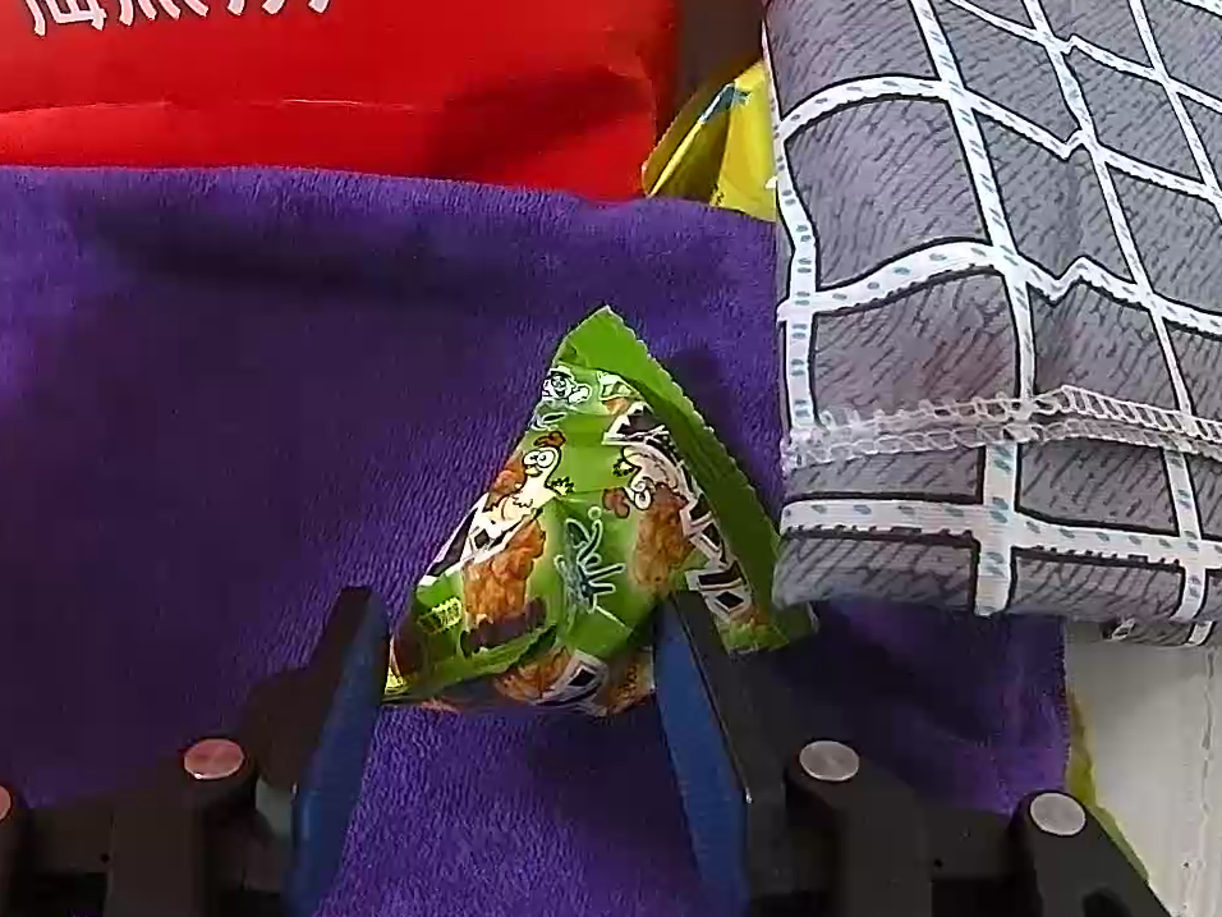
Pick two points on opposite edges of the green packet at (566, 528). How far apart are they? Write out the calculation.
True size: about 5.6 cm
Edges: (416, 591), (732, 459)
Apparent size = sqrt((732 - 416)^2 + (591 - 459)^2) = 342 px
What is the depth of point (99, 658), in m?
0.152
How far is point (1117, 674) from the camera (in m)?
0.131
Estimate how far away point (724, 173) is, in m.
0.170
